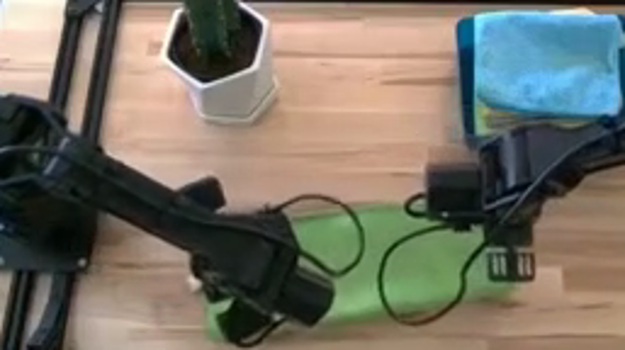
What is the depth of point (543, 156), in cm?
75.4
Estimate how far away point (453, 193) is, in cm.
82.2
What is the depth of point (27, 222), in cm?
88.6
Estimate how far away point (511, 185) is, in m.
0.760
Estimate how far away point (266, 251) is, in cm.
72.5
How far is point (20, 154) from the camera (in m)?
0.685
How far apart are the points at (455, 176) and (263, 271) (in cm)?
22.7
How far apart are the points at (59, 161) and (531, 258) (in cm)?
53.3
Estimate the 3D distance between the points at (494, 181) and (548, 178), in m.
0.077
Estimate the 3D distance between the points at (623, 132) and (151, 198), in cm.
43.3
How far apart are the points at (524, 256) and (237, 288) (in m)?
0.358
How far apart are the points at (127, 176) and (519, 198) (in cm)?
37.0
